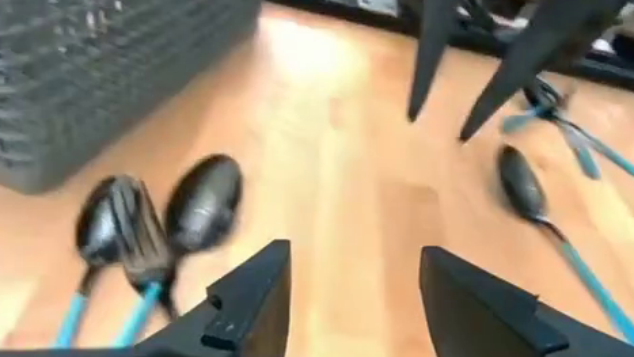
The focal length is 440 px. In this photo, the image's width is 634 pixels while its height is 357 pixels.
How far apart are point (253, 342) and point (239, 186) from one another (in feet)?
0.699

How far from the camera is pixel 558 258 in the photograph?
0.319 metres

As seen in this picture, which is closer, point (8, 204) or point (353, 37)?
point (8, 204)

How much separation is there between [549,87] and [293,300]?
1.336 feet

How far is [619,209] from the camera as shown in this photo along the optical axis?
382 mm

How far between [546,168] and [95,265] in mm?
376

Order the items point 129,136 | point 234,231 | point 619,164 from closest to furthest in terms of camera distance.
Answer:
point 234,231
point 129,136
point 619,164

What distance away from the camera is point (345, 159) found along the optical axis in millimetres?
350

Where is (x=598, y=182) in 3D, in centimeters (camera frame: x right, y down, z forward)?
(26.3, 0.4, 40.6)

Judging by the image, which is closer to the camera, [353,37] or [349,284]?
[349,284]

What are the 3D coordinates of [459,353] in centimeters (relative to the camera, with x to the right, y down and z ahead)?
(2.7, 3.3, 8.1)

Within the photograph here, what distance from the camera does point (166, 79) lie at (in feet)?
1.112

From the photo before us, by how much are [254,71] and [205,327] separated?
0.374 meters

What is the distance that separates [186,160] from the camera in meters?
0.311

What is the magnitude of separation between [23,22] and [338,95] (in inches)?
10.30

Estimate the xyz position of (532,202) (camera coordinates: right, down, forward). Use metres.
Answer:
(0.168, 0.019, 0.338)

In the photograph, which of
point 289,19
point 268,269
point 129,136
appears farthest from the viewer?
point 289,19

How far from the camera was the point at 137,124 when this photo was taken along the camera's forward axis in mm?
328

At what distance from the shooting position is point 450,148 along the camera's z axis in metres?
0.394

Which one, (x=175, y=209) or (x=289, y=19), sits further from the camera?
(x=289, y=19)

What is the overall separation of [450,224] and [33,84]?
275 mm

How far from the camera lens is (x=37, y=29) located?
0.219 meters

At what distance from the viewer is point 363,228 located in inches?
11.77
